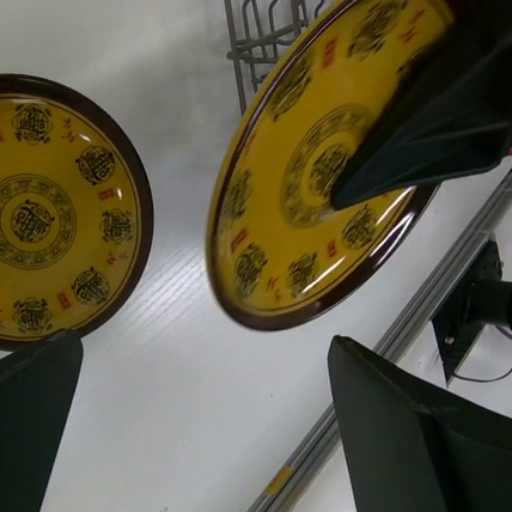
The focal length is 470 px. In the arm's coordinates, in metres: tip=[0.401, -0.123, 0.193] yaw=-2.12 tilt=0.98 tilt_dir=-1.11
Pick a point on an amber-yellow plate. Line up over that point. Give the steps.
Amber-yellow plate: at (13, 209)
Going straight down, the gripper lands at: (41, 296)
Error right in the image ≈ -0.014 m
Error up in the image ≈ 0.049 m
Image right, in the arm's axes = (cos(yaw), sin(yaw)) = (cos(-2.12), sin(-2.12)) = (-0.522, -0.853)
Image up, in the arm's axes = (-sin(yaw), cos(yaw)) = (0.853, -0.522)
Move = error right × image right + error up × image up = -0.014 × (-0.522, -0.853) + 0.049 × (0.853, -0.522) = (0.049, -0.014) m
Goal = tip + move = (0.401, -0.123) + (0.049, -0.014) = (0.450, -0.137) m
Distance to move = √(0.049² + (-0.014)²) = 0.051 m
Lined up before the move (within 0.02 m)? 0.051 ≥ 0.02, so no
